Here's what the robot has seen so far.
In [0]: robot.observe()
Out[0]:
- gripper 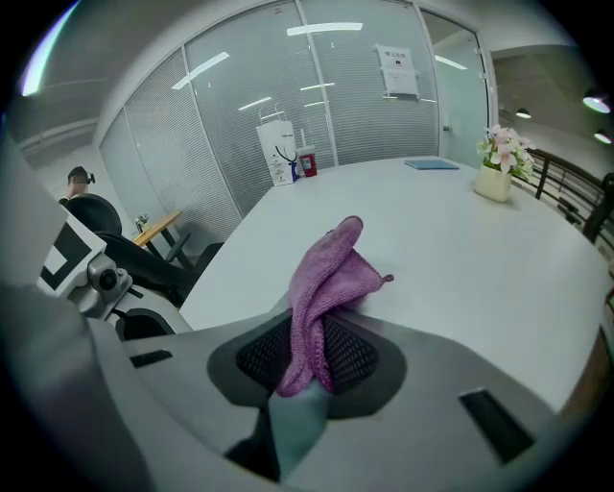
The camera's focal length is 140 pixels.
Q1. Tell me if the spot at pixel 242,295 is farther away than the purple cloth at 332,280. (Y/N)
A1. Y.

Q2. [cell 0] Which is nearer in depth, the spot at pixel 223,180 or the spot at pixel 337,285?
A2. The spot at pixel 337,285.

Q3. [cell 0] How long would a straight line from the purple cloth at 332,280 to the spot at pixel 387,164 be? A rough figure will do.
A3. ~75cm.

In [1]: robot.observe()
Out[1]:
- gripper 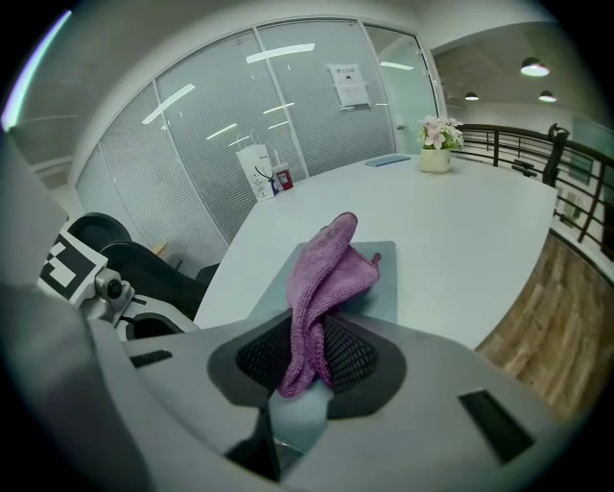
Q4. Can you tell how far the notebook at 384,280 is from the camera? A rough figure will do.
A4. ~14cm.

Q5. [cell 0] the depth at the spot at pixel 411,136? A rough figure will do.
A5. ~103cm.

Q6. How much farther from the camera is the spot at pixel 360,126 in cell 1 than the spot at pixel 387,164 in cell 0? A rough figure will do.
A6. 63cm.

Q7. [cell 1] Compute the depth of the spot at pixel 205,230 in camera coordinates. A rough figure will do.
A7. ~146cm.

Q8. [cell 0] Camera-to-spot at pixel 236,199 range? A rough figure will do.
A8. ~145cm.

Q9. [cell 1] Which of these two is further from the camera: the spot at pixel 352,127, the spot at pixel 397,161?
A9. The spot at pixel 352,127.

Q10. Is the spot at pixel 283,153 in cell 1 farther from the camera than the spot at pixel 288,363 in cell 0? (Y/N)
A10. Y.

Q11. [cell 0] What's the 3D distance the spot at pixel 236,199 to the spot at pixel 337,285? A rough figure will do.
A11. ~165cm.

